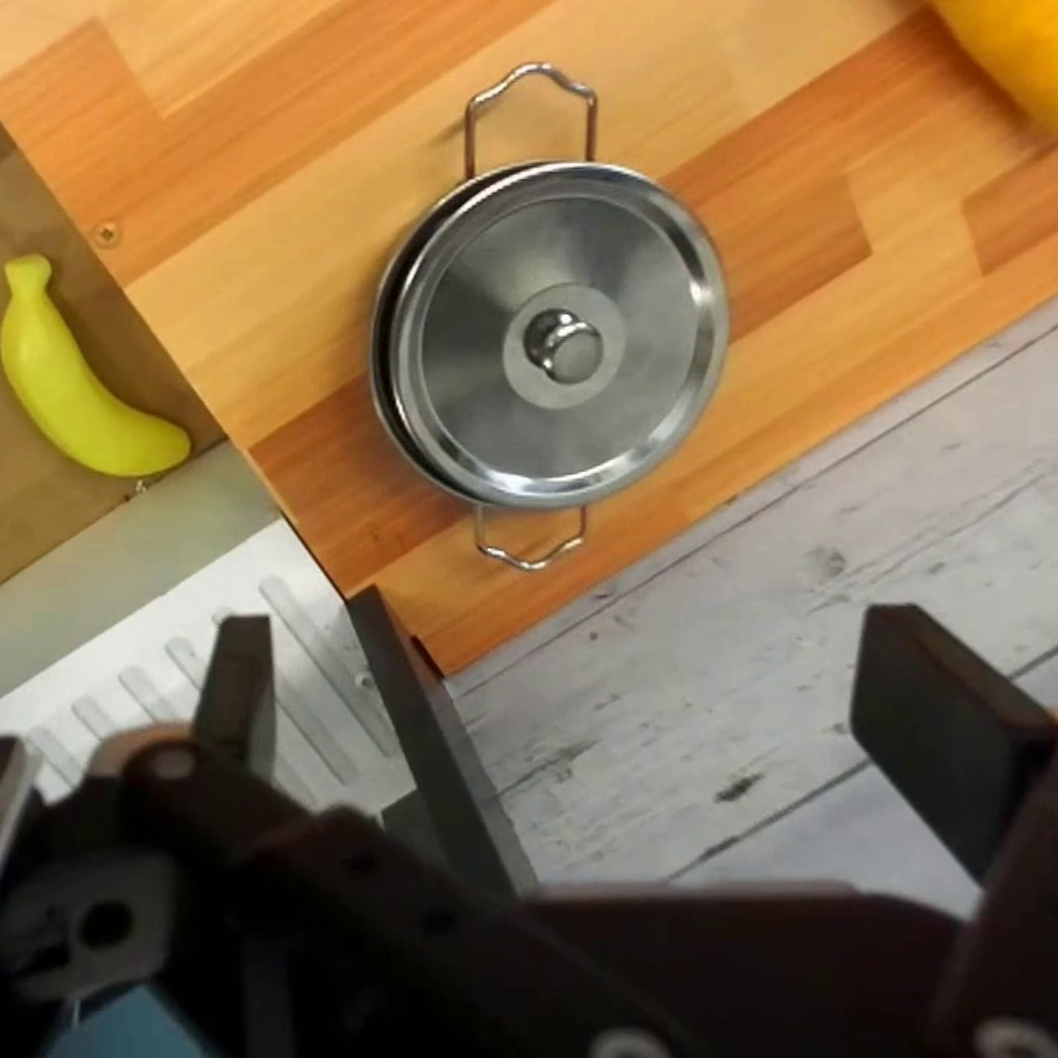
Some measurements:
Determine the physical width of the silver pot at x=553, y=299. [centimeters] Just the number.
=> 9.6
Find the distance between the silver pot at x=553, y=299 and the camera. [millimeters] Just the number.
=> 284
